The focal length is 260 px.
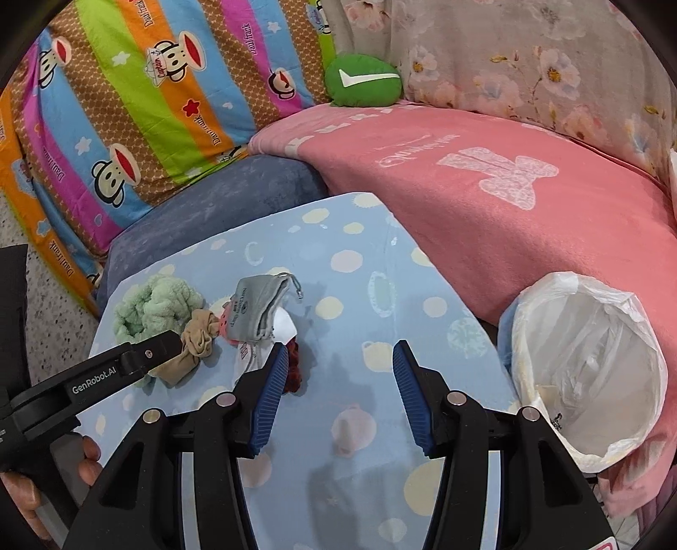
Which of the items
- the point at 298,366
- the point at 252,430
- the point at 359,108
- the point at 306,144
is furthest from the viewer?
the point at 359,108

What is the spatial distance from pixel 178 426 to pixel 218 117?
3.441ft

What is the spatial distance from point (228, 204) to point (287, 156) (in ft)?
0.89

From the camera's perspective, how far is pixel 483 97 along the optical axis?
70.0 centimetres

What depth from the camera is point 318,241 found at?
1.366 feet

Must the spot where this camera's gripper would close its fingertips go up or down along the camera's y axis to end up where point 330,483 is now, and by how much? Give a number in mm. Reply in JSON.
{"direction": "down", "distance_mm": 139}

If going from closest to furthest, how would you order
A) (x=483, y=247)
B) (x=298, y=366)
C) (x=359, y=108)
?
(x=298, y=366) → (x=483, y=247) → (x=359, y=108)

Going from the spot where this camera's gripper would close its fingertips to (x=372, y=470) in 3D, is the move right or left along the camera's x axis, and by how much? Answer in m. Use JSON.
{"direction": "right", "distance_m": 0.027}

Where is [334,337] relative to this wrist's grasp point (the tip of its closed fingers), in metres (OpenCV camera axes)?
(-0.008, 0.023, 0.160)

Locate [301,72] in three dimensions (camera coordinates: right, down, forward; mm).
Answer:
(-169, -924, 862)

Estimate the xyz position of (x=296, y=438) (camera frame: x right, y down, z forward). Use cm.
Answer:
(-4.2, 14.8, 21.7)

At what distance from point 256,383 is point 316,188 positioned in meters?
0.76

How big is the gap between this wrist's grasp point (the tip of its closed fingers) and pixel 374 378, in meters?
0.14

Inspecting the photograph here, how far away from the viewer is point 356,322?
0.30m

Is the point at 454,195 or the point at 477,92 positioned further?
the point at 477,92

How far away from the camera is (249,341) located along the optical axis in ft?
0.79

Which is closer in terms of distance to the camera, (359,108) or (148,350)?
(148,350)

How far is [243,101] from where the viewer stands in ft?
2.56

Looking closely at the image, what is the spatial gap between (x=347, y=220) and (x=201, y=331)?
0.977 feet

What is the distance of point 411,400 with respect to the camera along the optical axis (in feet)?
0.29

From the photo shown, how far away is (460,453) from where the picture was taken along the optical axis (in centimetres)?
5.5

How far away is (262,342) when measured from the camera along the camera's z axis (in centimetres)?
23.4

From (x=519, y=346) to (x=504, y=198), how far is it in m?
0.25

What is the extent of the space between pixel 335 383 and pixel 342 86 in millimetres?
1215

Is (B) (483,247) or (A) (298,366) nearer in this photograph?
(A) (298,366)

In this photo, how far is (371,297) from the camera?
321 mm

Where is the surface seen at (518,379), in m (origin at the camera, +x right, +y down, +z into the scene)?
(0.171, 0.092, 0.198)
